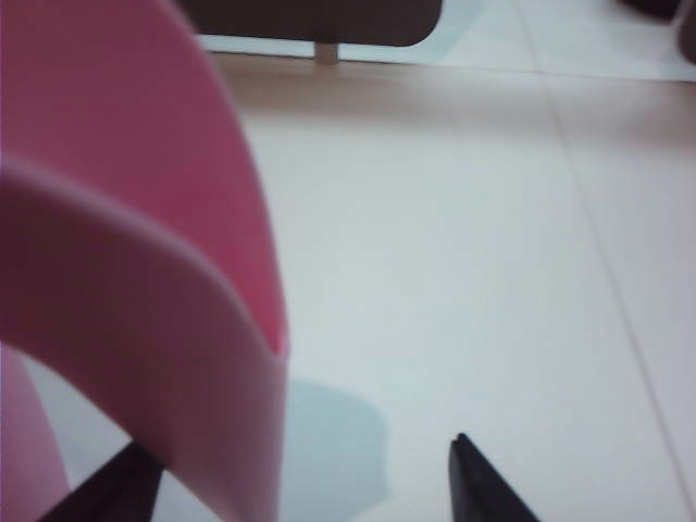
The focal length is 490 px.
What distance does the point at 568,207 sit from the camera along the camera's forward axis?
33.8cm

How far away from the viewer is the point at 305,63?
1.559 feet

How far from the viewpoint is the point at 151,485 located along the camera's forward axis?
9.3cm

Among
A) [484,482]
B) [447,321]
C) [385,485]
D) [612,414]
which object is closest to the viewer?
[484,482]

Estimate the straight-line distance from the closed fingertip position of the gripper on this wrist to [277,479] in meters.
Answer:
0.13

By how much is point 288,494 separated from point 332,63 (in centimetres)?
38.9

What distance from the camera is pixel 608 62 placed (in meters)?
0.49

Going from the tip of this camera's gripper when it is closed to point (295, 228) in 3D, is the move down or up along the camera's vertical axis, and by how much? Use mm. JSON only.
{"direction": "up", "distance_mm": 57}

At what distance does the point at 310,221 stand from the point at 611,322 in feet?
0.61

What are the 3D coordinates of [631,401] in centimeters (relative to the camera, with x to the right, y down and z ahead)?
(13.4, 6.9, 24.0)

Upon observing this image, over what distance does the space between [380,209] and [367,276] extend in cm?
6.1

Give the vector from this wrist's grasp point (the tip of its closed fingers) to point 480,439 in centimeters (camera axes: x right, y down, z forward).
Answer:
(6.6, 4.5, 13.0)

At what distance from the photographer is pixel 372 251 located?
0.31m

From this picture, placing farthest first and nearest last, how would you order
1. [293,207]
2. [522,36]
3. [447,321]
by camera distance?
1. [522,36]
2. [293,207]
3. [447,321]

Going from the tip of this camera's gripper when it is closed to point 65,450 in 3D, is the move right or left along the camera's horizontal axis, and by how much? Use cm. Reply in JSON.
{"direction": "left", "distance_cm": 11.9}

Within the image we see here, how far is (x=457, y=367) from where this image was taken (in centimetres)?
25.1

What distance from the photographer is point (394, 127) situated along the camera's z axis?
0.40m

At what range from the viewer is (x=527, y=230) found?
0.32 meters

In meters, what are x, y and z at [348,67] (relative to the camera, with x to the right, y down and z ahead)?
(-0.005, -0.182, 0.470)

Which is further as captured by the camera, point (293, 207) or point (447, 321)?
point (293, 207)

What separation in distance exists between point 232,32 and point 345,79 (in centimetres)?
11.4

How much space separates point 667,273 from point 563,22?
374 mm

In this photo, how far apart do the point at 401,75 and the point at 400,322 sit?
0.923 ft

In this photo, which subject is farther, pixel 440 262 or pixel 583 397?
pixel 440 262

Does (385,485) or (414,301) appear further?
(414,301)

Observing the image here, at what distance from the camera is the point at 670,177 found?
1.186 feet

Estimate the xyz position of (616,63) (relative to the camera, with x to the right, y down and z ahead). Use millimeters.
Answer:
(255, -191, 484)
